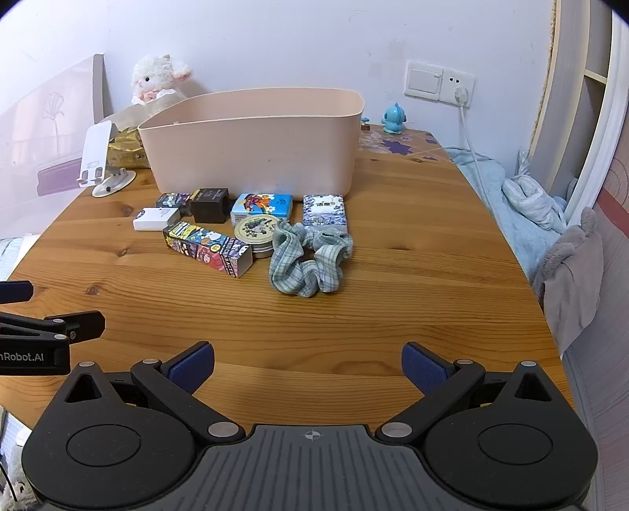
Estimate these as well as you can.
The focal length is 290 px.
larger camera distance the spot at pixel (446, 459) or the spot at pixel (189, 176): The spot at pixel (189, 176).
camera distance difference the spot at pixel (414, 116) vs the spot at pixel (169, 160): 29.2 centimetres.
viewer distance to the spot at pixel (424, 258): 29.6 centimetres.
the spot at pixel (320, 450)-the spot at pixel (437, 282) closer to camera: The spot at pixel (320, 450).
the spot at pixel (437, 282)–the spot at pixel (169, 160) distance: 34.3 centimetres.
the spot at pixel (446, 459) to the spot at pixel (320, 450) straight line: 2.5 centimetres.
